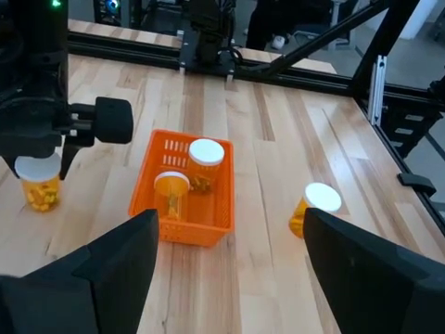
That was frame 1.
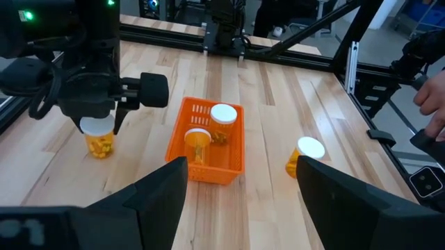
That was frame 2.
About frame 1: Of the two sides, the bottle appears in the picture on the left.
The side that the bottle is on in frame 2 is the left.
